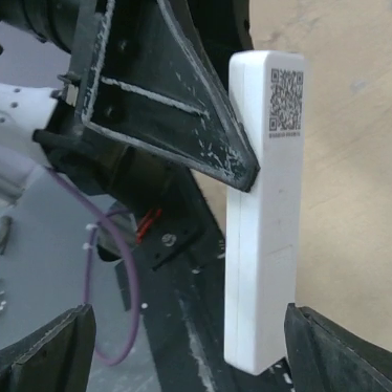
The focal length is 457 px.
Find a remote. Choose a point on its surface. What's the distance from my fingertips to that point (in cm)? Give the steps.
Where the fingertips would meet: at (190, 305), depth ≈ 14.8 cm
Remote: at (264, 230), depth ≈ 20.1 cm
Ahead = object depth - fingertip depth = 20.1 - 14.8 = 5.3 cm
Right of the fingertips ≈ 3.2 cm
Down from the fingertips ≈ -2.4 cm
Total distance = √(ahead² + right² + down²) = √(5.3² + 3.2² + (-2.4)²) = 6.6 cm
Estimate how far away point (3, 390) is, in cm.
7.7
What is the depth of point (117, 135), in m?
0.21
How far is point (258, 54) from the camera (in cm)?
18.3
